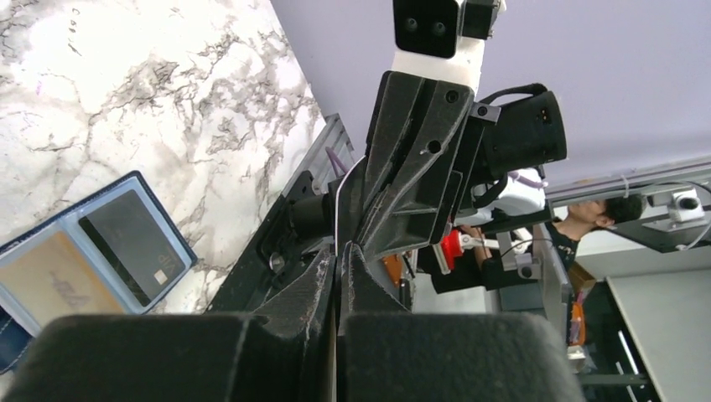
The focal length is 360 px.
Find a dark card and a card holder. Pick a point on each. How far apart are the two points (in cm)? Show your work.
Dark card: at (121, 228), depth ≈ 28.7 cm
Card holder: at (100, 261), depth ≈ 26.7 cm
Gap across the image ≈ 2.4 cm
Depth gap = 28.7 − 26.7 = 2.0 cm
Straight-line distance = √(gap across the image² + depth gap²) = √(2.4² + 2.0²) = 3.1 cm
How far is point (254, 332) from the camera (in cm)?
3.6
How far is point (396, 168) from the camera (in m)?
0.204
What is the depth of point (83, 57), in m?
0.297
